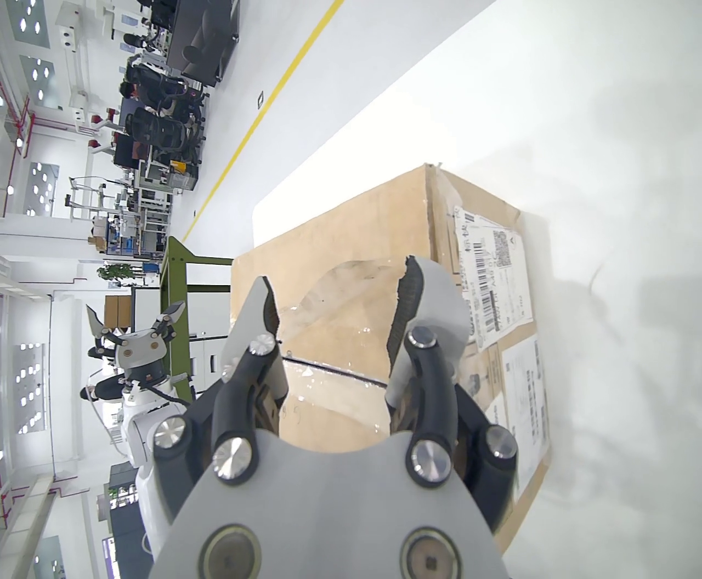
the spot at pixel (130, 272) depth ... 566.0cm
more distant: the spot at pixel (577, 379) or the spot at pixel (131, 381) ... the spot at pixel (131, 381)
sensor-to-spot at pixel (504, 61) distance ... 23.8cm
